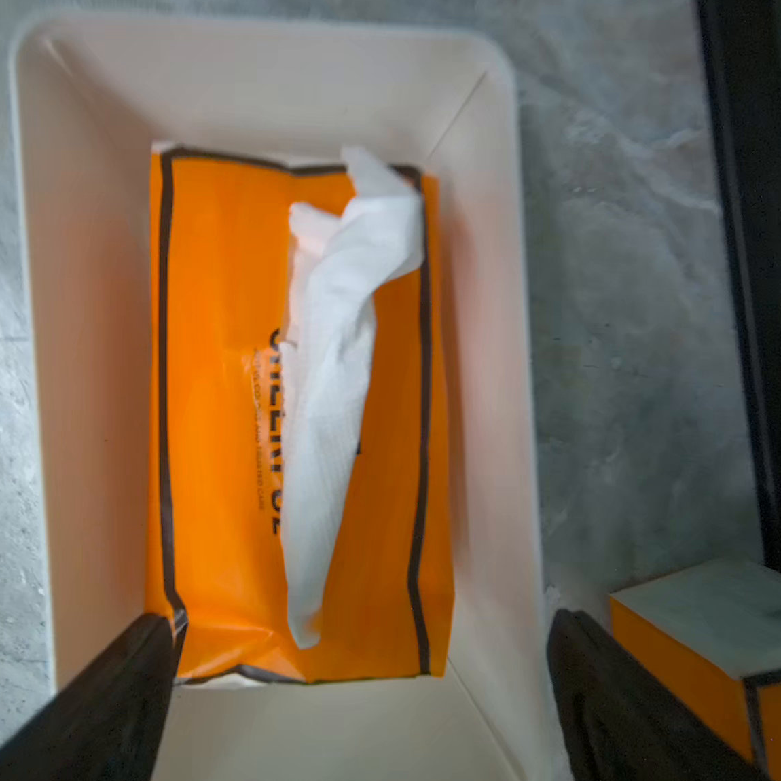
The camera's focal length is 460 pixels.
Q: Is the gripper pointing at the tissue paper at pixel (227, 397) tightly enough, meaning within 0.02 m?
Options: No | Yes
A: No
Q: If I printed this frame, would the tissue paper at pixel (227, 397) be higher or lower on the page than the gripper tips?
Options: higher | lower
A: higher
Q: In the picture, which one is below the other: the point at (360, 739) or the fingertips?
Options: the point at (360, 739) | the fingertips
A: the point at (360, 739)
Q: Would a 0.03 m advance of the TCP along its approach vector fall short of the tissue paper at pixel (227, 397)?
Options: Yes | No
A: Yes
